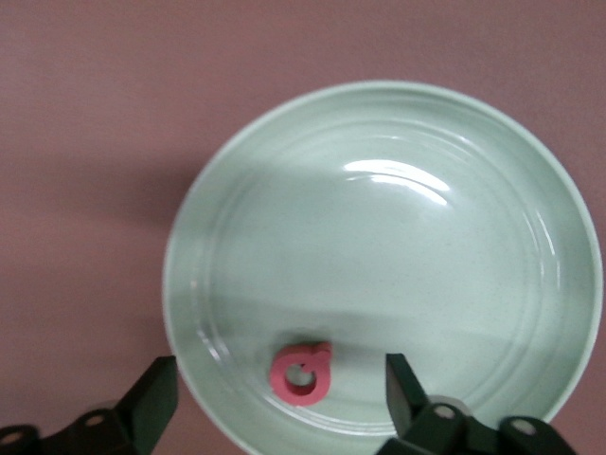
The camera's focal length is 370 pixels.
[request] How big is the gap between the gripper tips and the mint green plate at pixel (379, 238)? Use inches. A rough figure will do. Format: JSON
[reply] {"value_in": 3}
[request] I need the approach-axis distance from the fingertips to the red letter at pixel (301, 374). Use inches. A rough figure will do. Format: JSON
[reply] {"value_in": 1}
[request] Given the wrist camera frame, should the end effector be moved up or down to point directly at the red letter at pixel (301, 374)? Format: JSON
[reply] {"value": "down"}
